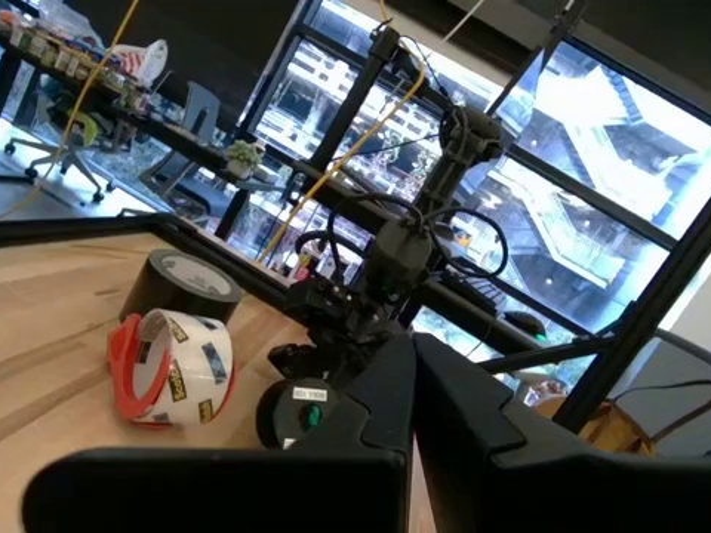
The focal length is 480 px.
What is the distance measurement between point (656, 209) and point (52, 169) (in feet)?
14.231

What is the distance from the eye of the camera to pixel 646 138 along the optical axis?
11.132 feet

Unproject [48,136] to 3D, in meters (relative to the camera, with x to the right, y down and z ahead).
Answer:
(-2.255, -0.951, 3.502)

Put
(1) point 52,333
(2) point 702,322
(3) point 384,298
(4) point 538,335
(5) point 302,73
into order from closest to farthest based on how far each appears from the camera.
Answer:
(1) point 52,333 → (3) point 384,298 → (4) point 538,335 → (2) point 702,322 → (5) point 302,73

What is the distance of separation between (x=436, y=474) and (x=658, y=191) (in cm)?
402.5

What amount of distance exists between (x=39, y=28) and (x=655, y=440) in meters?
2.993

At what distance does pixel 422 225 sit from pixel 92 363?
367 mm

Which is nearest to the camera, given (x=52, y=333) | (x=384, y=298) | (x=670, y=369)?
(x=52, y=333)

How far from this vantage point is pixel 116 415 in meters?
0.372

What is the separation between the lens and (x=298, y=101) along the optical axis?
3540mm

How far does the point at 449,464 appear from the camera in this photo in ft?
0.235

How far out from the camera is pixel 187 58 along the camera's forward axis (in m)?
3.468

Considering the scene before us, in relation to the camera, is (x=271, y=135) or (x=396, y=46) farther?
(x=271, y=135)

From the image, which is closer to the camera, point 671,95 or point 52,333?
point 52,333

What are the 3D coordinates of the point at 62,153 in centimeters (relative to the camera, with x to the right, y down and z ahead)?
(-211.5, -81.9, 345.3)

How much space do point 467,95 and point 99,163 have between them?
2.723 meters

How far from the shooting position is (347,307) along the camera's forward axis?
524mm

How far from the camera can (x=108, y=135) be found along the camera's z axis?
3.446 meters

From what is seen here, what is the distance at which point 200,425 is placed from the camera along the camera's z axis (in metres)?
0.414

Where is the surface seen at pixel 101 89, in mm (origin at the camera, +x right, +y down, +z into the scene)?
(-1170, -815, 2202)

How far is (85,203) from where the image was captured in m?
3.309

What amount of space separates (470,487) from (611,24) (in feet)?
13.217

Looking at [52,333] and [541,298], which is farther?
[541,298]
